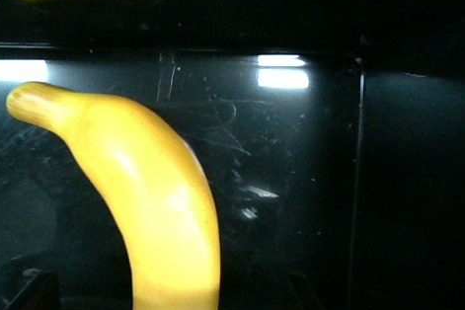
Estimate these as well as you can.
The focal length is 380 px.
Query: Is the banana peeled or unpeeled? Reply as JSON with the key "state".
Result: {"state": "unpeeled"}
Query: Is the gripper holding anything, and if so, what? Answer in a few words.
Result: Nothing that can be seen.
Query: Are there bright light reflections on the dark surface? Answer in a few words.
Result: Yes, there are.
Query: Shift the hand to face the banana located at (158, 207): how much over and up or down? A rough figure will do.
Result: left 0 cm and up 5 cm
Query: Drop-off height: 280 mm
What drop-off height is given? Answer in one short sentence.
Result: The drop-off height is 280 mm.
